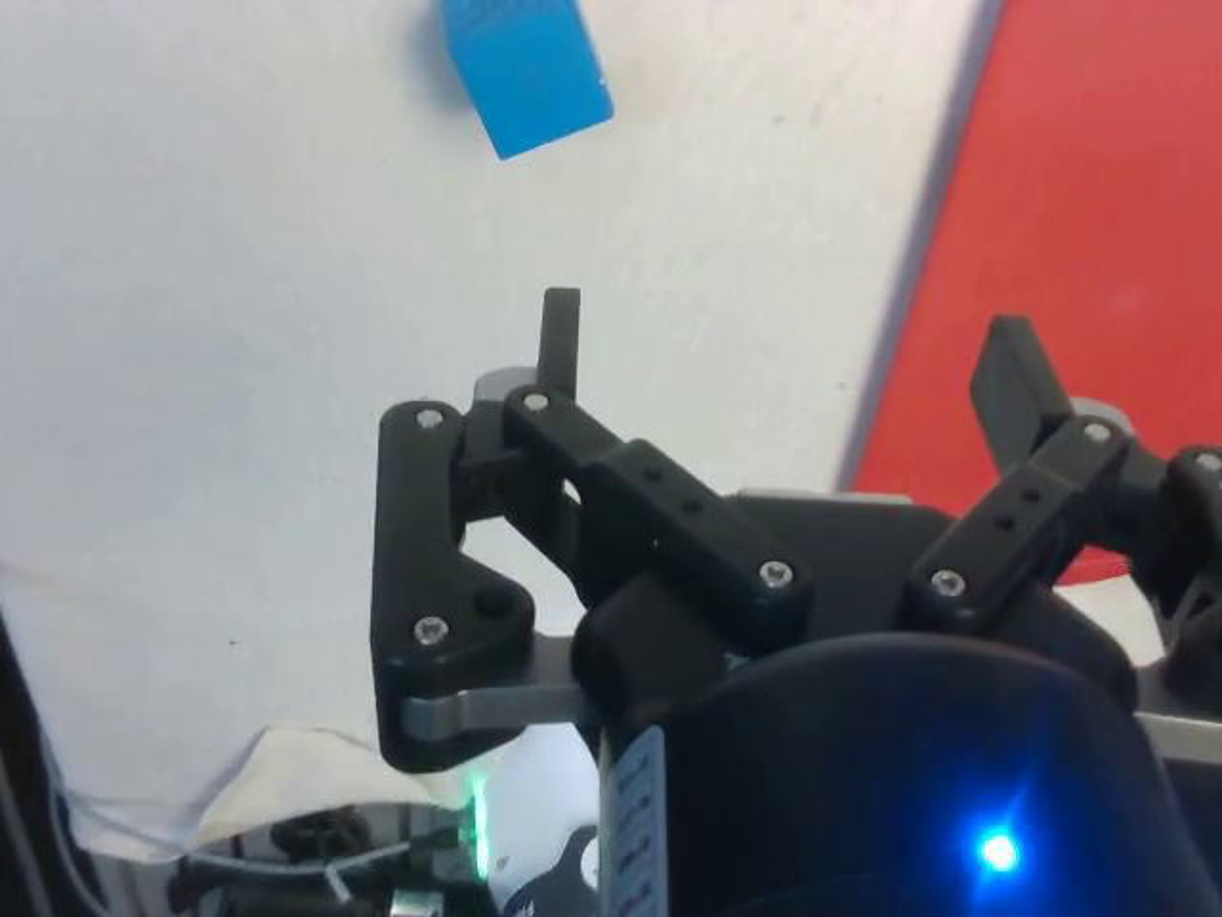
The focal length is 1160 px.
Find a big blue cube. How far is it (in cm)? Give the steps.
Pixel: (526, 73)
Opposite edges: (462, 85), (591, 36)
Apparent size = √((591 − 462)² + (85 − 36)²) = 138 px
Real size ≈ 5.0 cm
Depth = focal length × real size / apparent size = 1160 × 5.0 / 138 = 42.0 cm
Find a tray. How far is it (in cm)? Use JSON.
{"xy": [1108, 230], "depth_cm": 56.5}
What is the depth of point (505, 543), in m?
0.67
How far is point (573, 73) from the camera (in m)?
0.43
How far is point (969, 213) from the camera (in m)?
0.55
